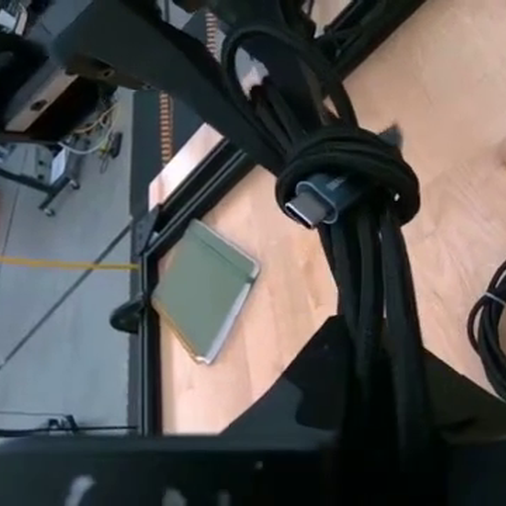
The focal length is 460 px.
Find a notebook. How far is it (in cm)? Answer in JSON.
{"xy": [198, 297], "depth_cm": 55.0}
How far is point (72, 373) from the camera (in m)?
2.869
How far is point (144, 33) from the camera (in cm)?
13.4
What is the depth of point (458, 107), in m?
0.382
